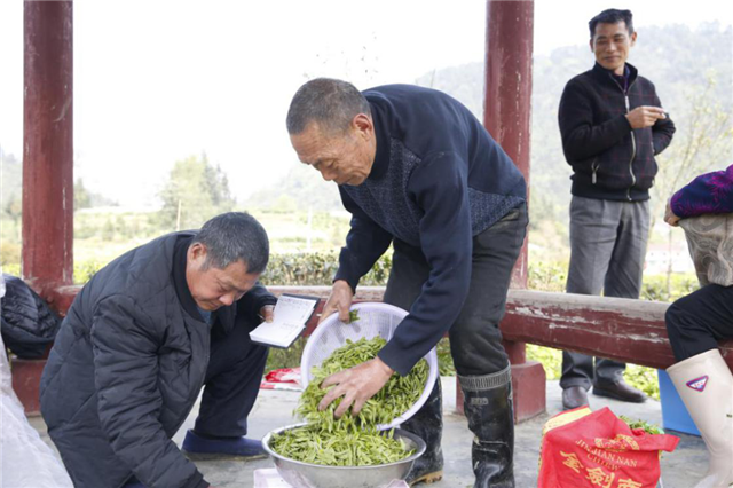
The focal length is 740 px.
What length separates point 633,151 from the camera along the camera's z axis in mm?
4484

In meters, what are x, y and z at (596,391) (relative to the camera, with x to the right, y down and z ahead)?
(1.53, 0.98, 4.93)

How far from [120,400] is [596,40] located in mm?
3568

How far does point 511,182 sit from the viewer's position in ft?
9.60

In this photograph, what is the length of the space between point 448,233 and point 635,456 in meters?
1.07

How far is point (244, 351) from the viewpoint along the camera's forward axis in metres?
3.44

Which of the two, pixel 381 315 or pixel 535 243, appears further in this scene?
pixel 535 243

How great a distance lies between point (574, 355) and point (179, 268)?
281 cm

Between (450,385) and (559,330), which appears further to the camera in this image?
(450,385)

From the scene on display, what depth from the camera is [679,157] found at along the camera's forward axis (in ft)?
47.8

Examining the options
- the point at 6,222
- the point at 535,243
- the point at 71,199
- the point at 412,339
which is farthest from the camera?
the point at 535,243

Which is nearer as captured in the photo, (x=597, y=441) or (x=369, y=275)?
(x=597, y=441)

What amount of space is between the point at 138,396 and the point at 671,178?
49.3 feet

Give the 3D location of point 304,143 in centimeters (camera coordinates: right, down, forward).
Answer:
(-21, -33, 245)

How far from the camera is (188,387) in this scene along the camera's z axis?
9.16 feet

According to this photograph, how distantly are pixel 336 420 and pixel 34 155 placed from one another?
316 cm

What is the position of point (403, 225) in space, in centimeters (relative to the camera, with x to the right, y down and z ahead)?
(15, -7, 288)

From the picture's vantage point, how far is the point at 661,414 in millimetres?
4500

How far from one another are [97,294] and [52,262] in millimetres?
2345

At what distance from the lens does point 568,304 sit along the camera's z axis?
4.00 m

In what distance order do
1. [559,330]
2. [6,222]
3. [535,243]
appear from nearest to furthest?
[559,330]
[6,222]
[535,243]

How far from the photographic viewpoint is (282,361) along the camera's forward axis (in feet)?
22.4

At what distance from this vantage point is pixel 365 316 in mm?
3170
